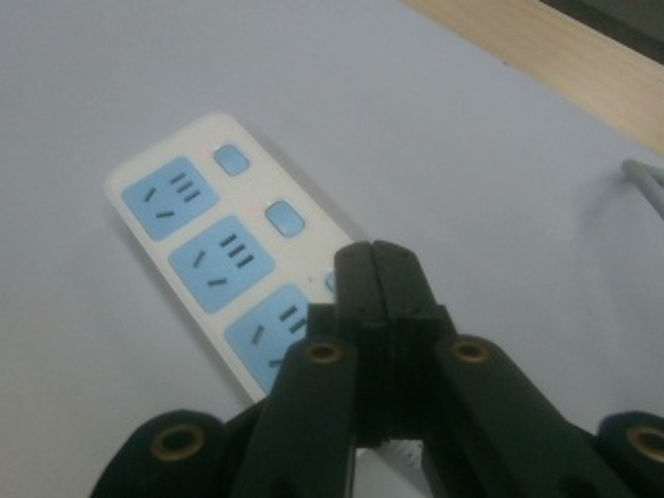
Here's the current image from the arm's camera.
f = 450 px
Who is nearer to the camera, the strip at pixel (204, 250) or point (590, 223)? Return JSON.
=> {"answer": "strip at pixel (204, 250)"}
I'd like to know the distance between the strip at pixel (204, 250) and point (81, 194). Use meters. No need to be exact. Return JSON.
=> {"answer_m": 0.10}
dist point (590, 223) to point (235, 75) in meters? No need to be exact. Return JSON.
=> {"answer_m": 0.22}
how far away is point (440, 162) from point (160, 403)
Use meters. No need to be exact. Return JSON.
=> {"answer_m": 0.18}
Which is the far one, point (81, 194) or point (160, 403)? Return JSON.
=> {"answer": "point (81, 194)"}
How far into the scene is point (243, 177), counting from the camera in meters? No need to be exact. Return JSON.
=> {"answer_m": 0.21}
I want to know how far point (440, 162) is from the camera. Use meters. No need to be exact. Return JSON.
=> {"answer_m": 0.25}
